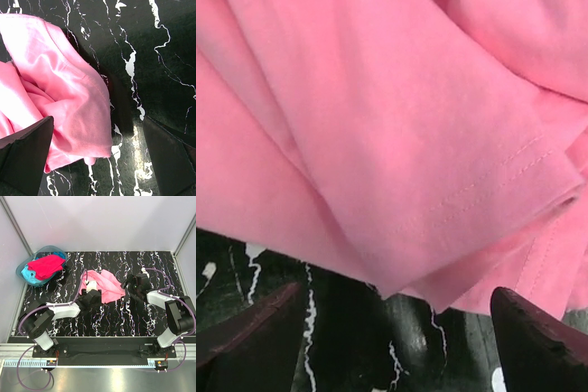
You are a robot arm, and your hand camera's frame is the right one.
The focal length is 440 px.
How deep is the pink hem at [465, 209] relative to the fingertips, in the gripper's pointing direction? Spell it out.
Thirty millimetres
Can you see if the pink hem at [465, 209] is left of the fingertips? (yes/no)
No
